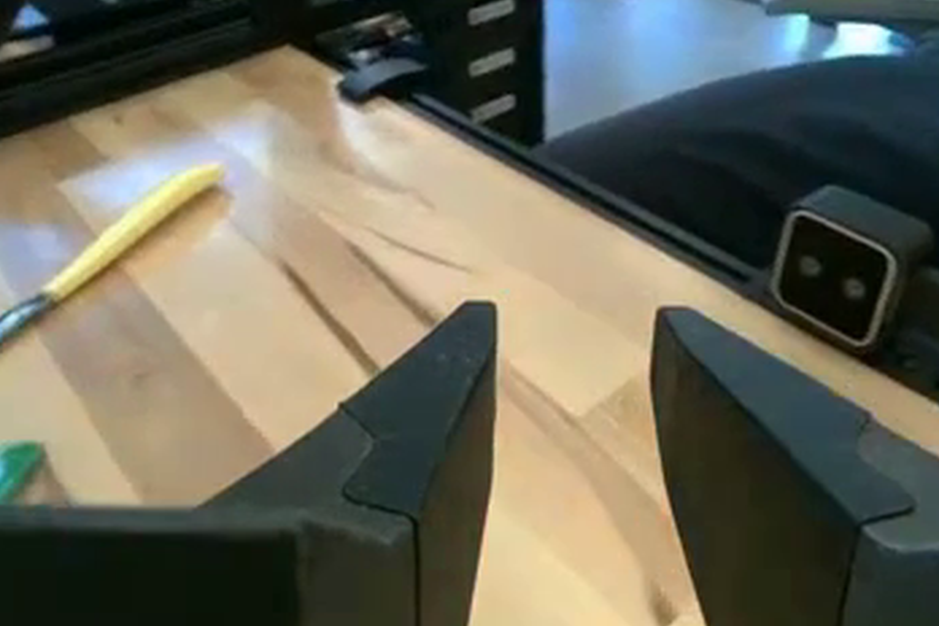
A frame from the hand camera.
[INFO] the cream-handled knife at (x=31, y=306) approach-axis distance ahead of gripper: 0.239 meters
[INFO] required lateral move for the cream-handled knife at (x=31, y=306): left
